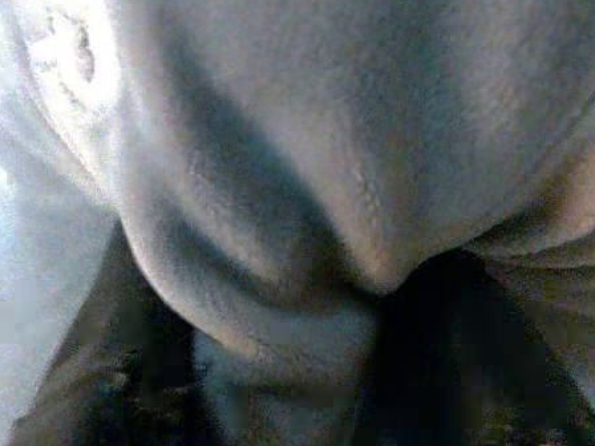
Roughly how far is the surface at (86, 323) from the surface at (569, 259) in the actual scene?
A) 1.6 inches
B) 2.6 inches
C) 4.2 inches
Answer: B) 2.6 inches
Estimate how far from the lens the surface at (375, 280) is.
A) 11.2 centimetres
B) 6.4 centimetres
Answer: B) 6.4 centimetres
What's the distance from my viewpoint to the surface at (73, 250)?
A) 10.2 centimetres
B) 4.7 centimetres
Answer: A) 10.2 centimetres
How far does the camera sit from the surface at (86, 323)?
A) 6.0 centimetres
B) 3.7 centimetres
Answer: A) 6.0 centimetres
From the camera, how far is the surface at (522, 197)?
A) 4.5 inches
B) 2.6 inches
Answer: B) 2.6 inches
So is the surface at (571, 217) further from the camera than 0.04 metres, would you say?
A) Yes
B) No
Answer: A) Yes
